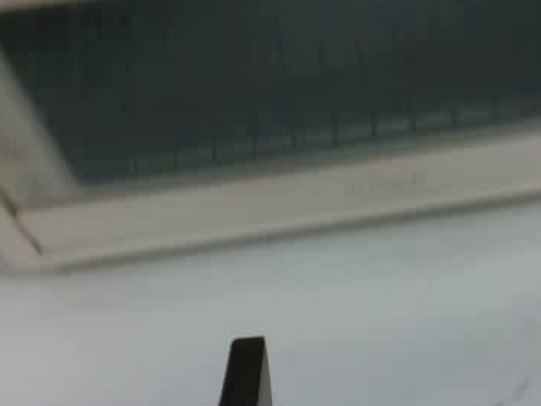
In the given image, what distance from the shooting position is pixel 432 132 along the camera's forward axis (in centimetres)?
45.1

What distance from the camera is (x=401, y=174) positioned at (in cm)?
46.9

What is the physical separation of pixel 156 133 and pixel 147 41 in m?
0.062

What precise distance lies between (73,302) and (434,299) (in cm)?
19.7

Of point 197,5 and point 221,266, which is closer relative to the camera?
point 197,5

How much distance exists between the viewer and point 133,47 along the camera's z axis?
379 millimetres

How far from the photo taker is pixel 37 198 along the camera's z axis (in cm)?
45.3

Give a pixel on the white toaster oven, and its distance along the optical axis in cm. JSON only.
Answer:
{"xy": [364, 80], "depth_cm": 41.7}

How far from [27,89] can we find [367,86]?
0.148 metres

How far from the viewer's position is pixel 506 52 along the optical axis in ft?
1.344

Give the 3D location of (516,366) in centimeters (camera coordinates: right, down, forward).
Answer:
(12.3, 8.2, 45.0)

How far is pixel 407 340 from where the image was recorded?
46.6 centimetres

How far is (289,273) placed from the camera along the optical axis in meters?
0.498

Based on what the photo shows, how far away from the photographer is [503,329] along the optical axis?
462 mm

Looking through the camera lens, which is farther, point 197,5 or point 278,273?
point 278,273

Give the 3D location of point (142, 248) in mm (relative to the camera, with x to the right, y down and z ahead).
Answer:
(-68, 24, 494)

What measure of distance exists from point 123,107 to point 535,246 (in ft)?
0.760
